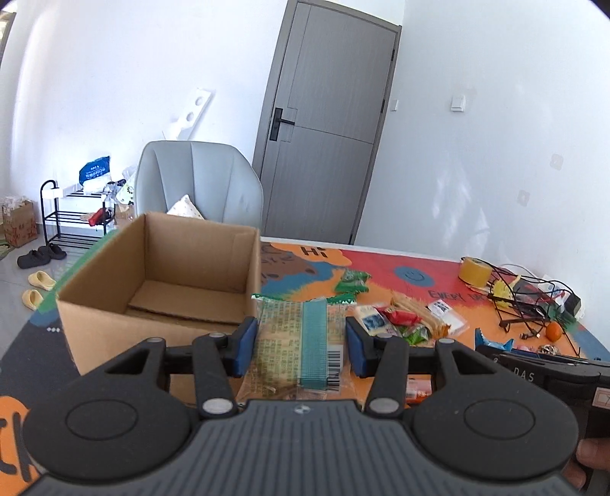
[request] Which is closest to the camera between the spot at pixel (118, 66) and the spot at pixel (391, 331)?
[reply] The spot at pixel (391, 331), by the look of it.
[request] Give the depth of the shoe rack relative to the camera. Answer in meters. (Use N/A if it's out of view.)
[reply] The shoe rack sits about 1.64 meters away.
